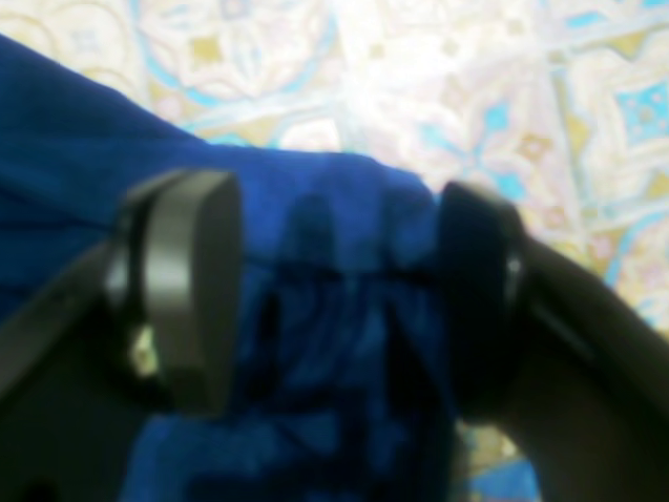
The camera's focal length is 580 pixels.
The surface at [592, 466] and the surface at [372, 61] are 8.4in apart.
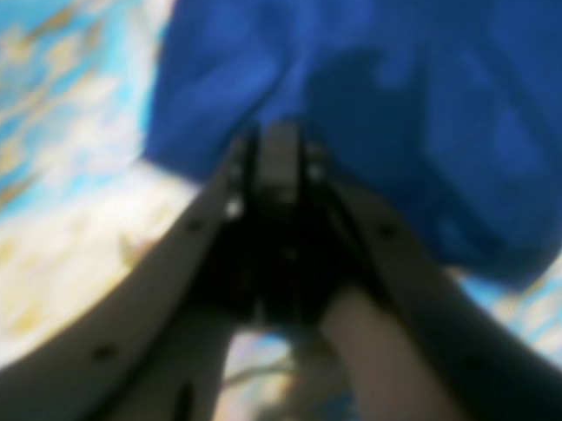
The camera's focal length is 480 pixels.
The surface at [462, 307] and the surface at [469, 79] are 6.0in apart.
